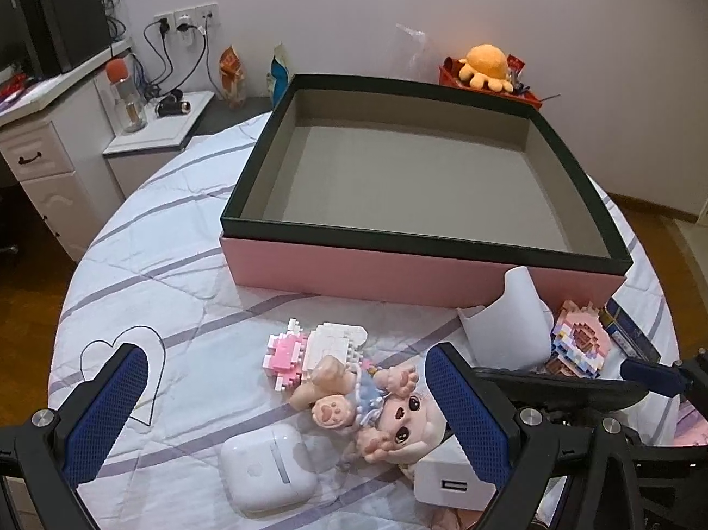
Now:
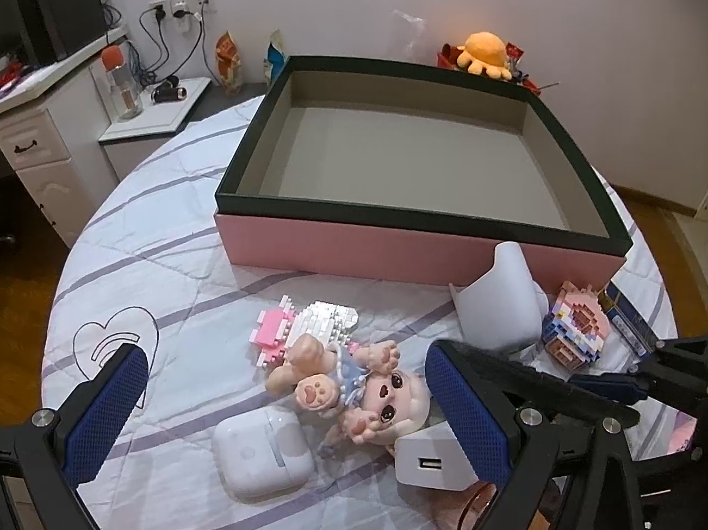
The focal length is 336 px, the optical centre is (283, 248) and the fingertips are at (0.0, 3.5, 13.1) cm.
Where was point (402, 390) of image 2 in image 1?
[418, 412]
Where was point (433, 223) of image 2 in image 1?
[442, 248]
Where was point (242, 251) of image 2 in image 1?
[247, 273]
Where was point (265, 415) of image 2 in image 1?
[271, 433]
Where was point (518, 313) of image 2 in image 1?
[530, 339]
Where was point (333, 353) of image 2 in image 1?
[354, 374]
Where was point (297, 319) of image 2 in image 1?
[310, 340]
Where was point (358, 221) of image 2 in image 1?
[365, 246]
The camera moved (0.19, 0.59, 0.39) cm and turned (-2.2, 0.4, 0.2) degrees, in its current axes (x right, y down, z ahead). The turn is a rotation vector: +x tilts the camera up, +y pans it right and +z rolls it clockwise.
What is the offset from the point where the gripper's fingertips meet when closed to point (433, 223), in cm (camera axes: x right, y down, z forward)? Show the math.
Match in image 1: (442, 248)
Lens distortion: too large to triangulate
Depth by eye ≈ 16.3 cm
Right of the camera ≈ 7.9 cm
Down from the camera ≈ -1.3 cm
From the fingertips = (right, down, depth) − fingertips = (7.9, -1.3, 16.3) − (0.0, 3.5, 13.1) = (7.9, -4.8, 3.2) cm
Would the fingertips close on that exact spot? no
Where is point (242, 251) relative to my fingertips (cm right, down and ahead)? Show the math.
Match in image 1: (247, 273)
Lens distortion: small
Without the rotation = (247, 273) rotated by (2.2, -0.4, -0.2) degrees = (245, 260)
Parallax in y = 260 − 251 = 9 px, too small to triangulate
Depth by eye ≈ 20.9 cm
Right of the camera = (x − centre x) × depth ÷ focal length = (242 − 283) × 20.9 ÷ 336 = -2.6 cm
Down from the camera = (y − centre y) × depth ÷ focal length = (251 − 248) × 20.9 ÷ 336 = 0.2 cm
From the fingertips = (right, down, depth) − fingertips = (-2.6, 0.2, 20.9) − (0.0, 3.5, 13.1) = (-2.6, -3.3, 7.8) cm
Would the fingertips close on that exact spot? no
